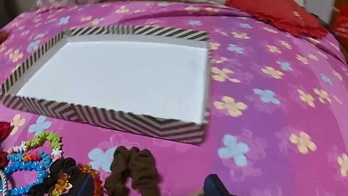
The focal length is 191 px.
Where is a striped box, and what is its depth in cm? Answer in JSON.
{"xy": [105, 117], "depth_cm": 20.1}
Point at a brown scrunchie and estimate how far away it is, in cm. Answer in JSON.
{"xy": [133, 178], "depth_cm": 16.8}
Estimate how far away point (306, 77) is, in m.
0.27
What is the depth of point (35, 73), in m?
0.32
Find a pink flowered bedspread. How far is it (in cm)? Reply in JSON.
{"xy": [280, 75], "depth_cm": 27.3}
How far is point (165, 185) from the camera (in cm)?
17.3
